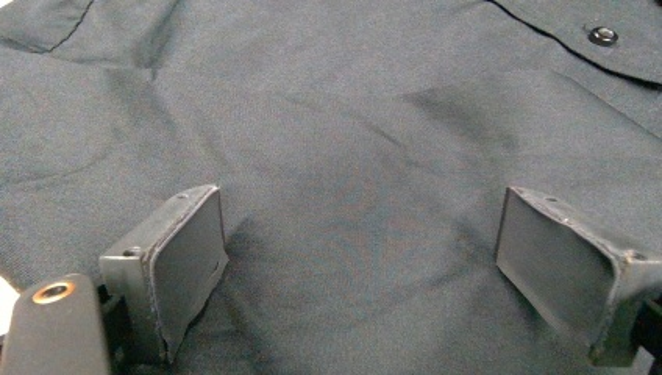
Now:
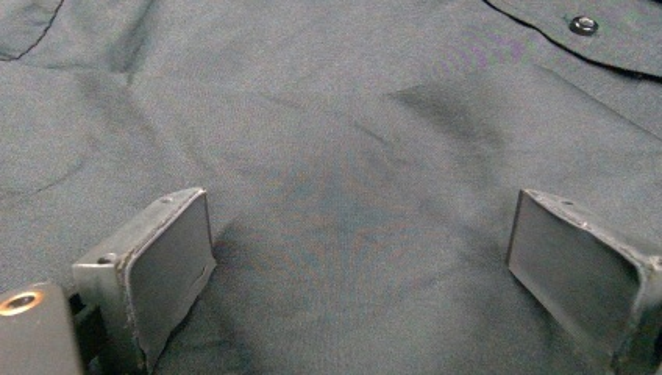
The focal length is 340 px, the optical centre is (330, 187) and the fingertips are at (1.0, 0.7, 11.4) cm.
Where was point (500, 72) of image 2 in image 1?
[517, 78]
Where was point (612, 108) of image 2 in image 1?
[630, 117]
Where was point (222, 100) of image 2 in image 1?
[241, 98]
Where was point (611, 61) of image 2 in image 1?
[630, 72]
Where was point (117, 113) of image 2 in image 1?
[141, 107]
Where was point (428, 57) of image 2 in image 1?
[445, 61]
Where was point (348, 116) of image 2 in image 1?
[364, 117]
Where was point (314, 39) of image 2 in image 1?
[333, 42]
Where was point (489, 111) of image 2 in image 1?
[504, 116]
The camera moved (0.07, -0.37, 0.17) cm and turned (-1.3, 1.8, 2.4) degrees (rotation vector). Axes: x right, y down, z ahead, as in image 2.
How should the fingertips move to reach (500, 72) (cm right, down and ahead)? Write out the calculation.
In image 1: (517, 78)
Lens distortion: small
With the camera's turn undone = (517, 78) rotated by (1.3, -1.8, -2.4) degrees = (500, 64)
Shift in y = 64 - 72 = -8 px, too small to triangulate
Depth by eye ≈ 12.8 cm
Right of the camera = (x - centre x) × depth / focal length = (500 - 330) × 12.8 / 340 = 6.4 cm
Down from the camera = (y - centre y) × depth / focal length = (72 - 187) × 12.8 / 340 = -4.3 cm
From the fingertips = (right, down, depth) - fingertips = (6.4, -4.3, 12.8) - (1.0, 0.7, 11.4) = (5.4, -5.0, 1.4) cm
Is that point where the fingertips would close? no
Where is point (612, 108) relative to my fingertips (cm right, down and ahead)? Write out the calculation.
In image 1: (630, 117)
Lens distortion: small
With the camera's turn undone = (630, 117) rotated by (1.3, -1.8, -2.4) degrees = (610, 99)
Shift in y = 99 - 108 = -9 px, too small to triangulate
Depth by eye ≈ 12.1 cm
Right of the camera = (x - centre x) × depth / focal length = (612 - 330) × 12.1 / 340 = 10.0 cm
Down from the camera = (y - centre y) × depth / focal length = (108 - 187) × 12.1 / 340 = -2.8 cm
From the fingertips = (right, down, depth) - fingertips = (10.0, -2.8, 12.1) - (1.0, 0.7, 11.4) = (9.0, -3.5, 0.7) cm
Is that point where the fingertips would close? no
